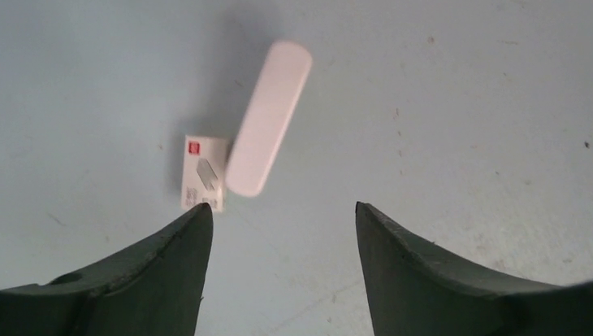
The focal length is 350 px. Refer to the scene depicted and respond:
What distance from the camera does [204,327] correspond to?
28.6 cm

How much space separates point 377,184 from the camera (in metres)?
0.271

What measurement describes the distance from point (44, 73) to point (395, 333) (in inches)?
11.13

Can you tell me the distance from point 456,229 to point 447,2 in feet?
0.562

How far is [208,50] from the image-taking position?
0.249 meters

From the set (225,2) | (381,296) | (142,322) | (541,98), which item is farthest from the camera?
(541,98)

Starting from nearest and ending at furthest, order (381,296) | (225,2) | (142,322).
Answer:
1. (142,322)
2. (381,296)
3. (225,2)

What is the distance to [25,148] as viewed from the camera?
25.5 cm

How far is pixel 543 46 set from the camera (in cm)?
25.9

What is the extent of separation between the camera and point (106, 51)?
0.246 m

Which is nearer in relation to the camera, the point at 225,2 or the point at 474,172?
the point at 225,2

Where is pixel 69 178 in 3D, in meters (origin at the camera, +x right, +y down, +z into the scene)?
(-0.174, 0.008, 0.260)

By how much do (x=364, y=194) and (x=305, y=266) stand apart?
0.243ft

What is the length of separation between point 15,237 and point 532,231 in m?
0.412

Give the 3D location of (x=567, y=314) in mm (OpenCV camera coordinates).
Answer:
(32, 17, 42)

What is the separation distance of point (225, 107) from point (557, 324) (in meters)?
0.238

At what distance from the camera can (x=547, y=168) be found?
0.275m

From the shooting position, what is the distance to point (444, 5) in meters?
0.251

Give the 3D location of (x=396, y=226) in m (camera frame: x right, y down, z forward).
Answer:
(0.031, 0.018, 0.109)

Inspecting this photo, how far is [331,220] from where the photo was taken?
0.275 meters

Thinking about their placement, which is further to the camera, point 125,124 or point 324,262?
point 324,262

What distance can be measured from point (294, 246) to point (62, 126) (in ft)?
0.650
